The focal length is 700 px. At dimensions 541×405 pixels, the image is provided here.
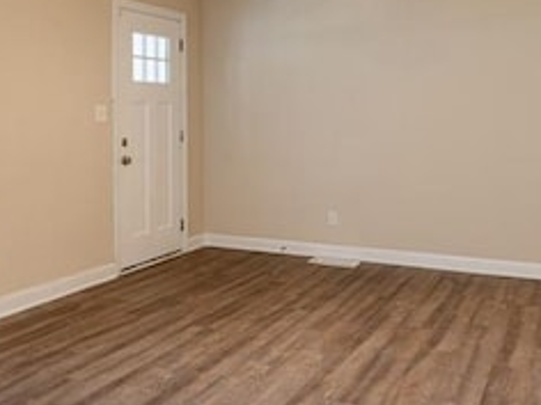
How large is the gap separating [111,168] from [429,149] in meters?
2.47

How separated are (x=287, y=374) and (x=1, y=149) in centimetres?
213

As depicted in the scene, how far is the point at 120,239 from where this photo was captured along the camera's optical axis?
17.2 ft

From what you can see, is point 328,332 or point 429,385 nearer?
point 429,385

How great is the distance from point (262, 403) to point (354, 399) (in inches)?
15.8

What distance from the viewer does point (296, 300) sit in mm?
4696

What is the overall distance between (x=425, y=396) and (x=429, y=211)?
2.61 meters

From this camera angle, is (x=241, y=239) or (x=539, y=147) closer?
(x=539, y=147)

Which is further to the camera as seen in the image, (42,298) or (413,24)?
(413,24)

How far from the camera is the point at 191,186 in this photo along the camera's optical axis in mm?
6208

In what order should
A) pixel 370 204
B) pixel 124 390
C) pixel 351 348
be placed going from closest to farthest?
pixel 124 390 → pixel 351 348 → pixel 370 204

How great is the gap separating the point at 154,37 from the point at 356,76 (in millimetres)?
1685

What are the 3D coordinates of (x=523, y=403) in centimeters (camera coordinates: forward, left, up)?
(318, -104, -83)

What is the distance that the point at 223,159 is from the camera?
6.31m

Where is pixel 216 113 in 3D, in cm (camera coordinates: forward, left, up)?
(629, 51, 83)

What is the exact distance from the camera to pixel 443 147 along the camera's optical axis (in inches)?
218

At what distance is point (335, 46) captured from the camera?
5.78m

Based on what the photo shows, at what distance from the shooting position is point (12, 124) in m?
4.12

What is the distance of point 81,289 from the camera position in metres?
4.78

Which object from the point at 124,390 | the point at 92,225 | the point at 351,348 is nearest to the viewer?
the point at 124,390

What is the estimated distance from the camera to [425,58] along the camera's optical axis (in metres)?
5.51

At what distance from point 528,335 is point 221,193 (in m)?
3.03

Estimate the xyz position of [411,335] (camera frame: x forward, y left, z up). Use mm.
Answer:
(4047, -752, -709)
